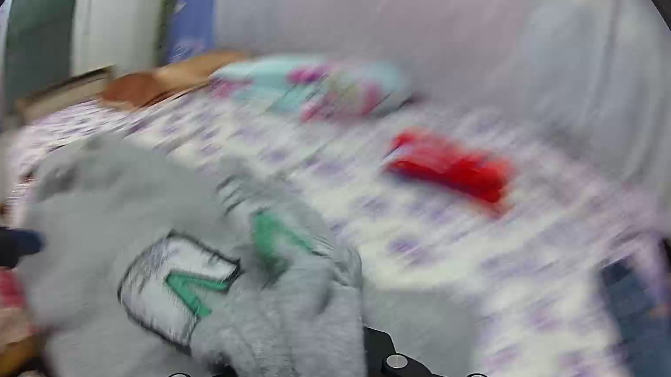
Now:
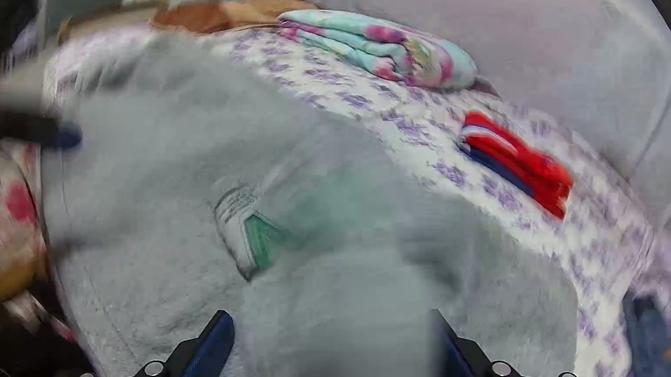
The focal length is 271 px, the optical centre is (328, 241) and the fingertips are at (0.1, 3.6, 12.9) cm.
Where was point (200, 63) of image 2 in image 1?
[129, 159]
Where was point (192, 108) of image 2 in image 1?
[126, 201]
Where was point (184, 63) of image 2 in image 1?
[115, 161]
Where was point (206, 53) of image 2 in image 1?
[134, 146]
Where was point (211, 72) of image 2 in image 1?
[137, 165]
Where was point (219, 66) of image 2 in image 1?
[146, 157]
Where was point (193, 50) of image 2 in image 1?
[122, 146]
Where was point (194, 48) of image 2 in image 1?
[123, 144]
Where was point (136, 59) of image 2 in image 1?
[75, 164]
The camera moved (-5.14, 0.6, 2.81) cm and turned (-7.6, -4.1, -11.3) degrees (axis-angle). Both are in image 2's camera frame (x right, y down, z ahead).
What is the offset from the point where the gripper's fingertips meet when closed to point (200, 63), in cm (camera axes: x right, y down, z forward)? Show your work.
Same point in image 1: (129, 159)
Lens distortion: too large to triangulate
Depth: about 17.7 cm
Right of the camera: about -11.0 cm
Down from the camera: about -15.4 cm
From the fingertips = (right, down, depth) - fingertips = (-11.0, -15.4, 17.7) - (0.1, 3.6, 12.9) = (-11.1, -19.0, 4.8) cm
If I closed now, would that point be between the fingertips? no
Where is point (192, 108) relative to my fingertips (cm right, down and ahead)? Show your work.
Same point in image 1: (126, 201)
Lens distortion: too large to triangulate
Depth: about 16.7 cm
Right of the camera: about -10.2 cm
Down from the camera: about -10.0 cm
From the fingertips = (right, down, depth) - fingertips = (-10.2, -10.0, 16.7) - (0.1, 3.6, 12.9) = (-10.3, -13.6, 3.8) cm
If I closed now, would that point be between the fingertips? no
